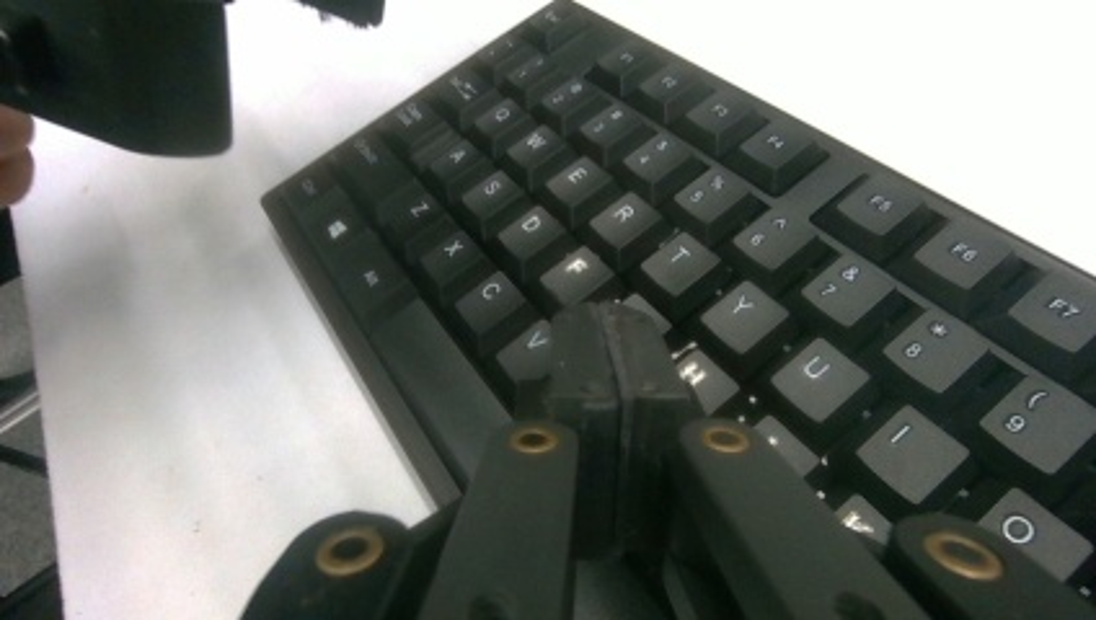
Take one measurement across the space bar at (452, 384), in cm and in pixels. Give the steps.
True size: about 1.6 cm
Endpoints: (415, 409), (475, 369)
Apparent size = sqrt((475 - 415)^2 + (409 - 369)^2) = 72 px
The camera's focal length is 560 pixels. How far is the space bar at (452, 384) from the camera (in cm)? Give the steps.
Distance = focal length * true size / apparent size = 560 * 1.6 / 72 = 12.4 cm
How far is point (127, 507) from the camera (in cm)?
14.6
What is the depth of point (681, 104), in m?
0.15
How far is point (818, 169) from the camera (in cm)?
13.5
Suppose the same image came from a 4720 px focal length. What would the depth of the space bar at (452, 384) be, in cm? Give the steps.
Distance = focal length * true size / apparent size = 4720 * 1.6 / 72 = 104.9 cm
